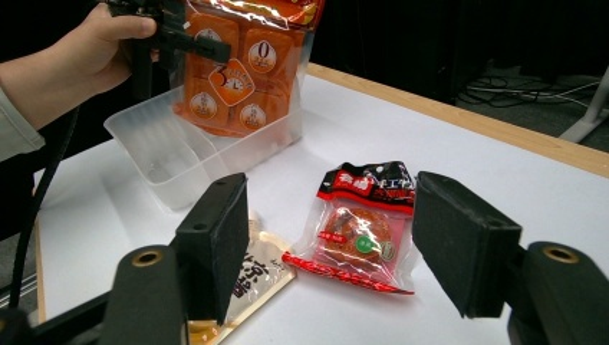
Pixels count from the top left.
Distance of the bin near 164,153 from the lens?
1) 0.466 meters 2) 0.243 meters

1)

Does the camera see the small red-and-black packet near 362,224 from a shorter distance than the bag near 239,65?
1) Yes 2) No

1)

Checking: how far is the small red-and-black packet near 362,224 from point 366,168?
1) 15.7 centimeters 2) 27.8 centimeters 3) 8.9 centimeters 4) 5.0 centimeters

3)

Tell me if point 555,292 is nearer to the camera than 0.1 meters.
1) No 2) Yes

2)

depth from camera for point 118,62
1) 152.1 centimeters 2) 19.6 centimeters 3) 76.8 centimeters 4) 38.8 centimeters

4)

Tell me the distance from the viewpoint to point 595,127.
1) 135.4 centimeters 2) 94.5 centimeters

1)

